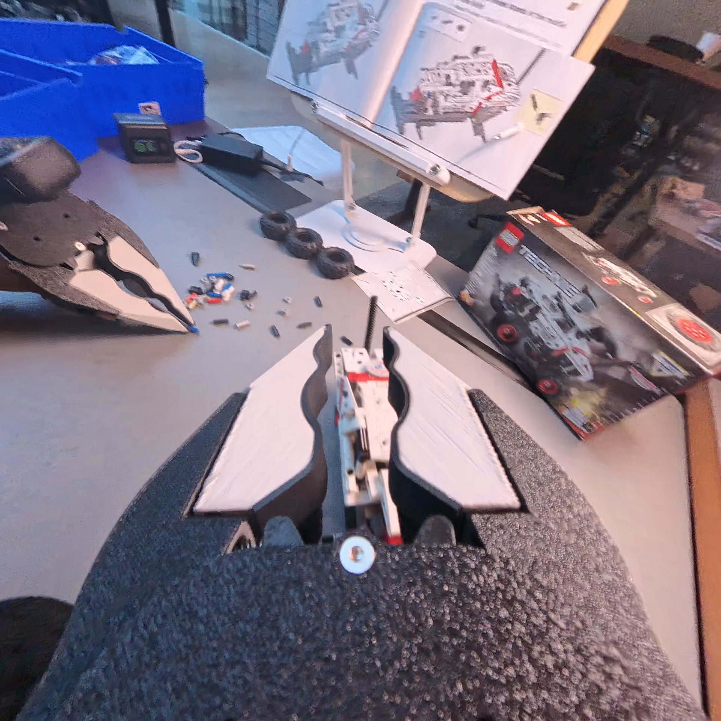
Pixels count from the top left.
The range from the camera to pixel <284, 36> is 41 centimetres.
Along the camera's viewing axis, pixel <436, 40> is 33 centimetres out.
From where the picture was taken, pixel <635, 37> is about 165 centimetres away.
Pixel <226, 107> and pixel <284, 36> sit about 305 centimetres from each other.
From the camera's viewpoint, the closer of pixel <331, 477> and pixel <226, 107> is pixel <331, 477>.
